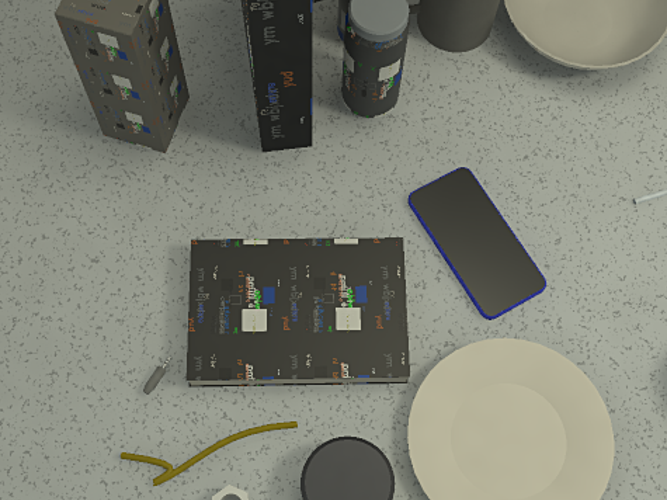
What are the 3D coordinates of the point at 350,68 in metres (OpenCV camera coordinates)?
(0.017, -0.181, 0.964)

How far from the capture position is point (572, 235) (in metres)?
0.988

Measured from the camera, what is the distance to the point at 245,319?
920 mm

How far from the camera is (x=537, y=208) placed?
999mm

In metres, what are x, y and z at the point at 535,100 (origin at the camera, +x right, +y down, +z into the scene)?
(0.221, -0.163, 1.050)

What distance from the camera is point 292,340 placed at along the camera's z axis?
0.913m

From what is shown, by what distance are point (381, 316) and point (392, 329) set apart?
0.017 meters

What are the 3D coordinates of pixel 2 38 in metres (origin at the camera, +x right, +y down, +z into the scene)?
(-0.360, -0.229, 1.064)

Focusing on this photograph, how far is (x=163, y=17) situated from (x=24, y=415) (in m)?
0.391

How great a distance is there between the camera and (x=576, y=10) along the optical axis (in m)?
1.092

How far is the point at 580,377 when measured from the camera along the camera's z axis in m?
0.913

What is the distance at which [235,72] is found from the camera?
3.460ft

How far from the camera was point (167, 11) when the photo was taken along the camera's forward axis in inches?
35.29

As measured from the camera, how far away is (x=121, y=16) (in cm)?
83.0
